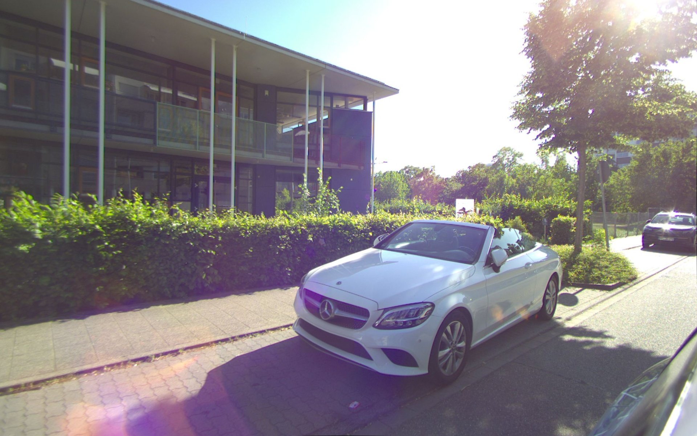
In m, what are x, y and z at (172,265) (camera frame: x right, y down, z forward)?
(-2.59, 0.75, 5.45)

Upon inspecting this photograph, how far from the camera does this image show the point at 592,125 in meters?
8.61

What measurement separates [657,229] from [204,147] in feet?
63.2

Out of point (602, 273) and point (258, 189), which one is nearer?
point (602, 273)

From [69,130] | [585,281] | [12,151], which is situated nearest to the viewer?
[585,281]

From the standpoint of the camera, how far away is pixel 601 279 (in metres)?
7.63

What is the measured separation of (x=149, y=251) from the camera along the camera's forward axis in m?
5.24

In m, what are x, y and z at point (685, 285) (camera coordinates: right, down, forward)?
(7.38, 1.48, 7.78)

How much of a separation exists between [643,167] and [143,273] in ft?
157

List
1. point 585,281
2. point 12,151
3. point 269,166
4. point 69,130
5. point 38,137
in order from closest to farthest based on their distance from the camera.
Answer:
point 585,281 → point 69,130 → point 38,137 → point 12,151 → point 269,166

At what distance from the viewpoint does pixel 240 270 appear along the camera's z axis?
6154mm

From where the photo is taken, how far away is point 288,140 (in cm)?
1470

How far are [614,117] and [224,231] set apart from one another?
7900 millimetres

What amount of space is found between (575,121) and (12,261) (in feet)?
34.2

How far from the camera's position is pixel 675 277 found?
28.8 feet

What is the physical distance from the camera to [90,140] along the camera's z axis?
36.8 feet

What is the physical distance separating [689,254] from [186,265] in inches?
693

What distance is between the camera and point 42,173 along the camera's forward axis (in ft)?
38.6

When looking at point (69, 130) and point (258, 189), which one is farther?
point (258, 189)

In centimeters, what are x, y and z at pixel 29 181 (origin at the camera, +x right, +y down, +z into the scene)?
(-967, -96, 1108)

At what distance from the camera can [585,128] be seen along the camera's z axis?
813 centimetres

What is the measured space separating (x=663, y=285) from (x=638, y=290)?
40.9 inches

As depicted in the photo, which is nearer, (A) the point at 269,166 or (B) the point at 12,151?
(B) the point at 12,151
